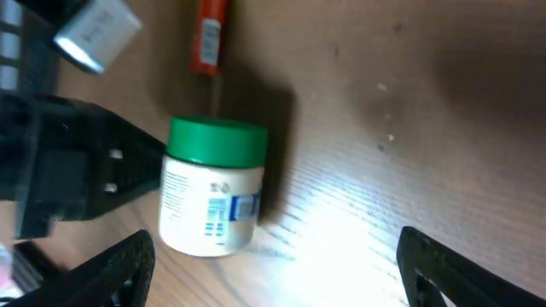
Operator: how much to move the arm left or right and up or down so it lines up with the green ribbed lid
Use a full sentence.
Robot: Lining up the fingers on the green ribbed lid means moving them 3.2 cm left and 1.0 cm up.
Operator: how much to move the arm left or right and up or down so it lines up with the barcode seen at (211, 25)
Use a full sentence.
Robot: Lining up the fingers on the barcode seen at (211, 25) means moving them 4.8 cm left and 7.2 cm up.
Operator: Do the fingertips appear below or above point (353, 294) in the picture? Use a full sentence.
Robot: In the picture, the fingertips are above point (353, 294).
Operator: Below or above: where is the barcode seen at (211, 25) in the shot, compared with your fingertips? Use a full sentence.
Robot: The barcode seen at (211, 25) appears above the fingertips in the shot.
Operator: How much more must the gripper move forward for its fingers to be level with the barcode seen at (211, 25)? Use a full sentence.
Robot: Measured along the approach axis, the fingertips are short of the barcode seen at (211, 25) by 16.6 cm.
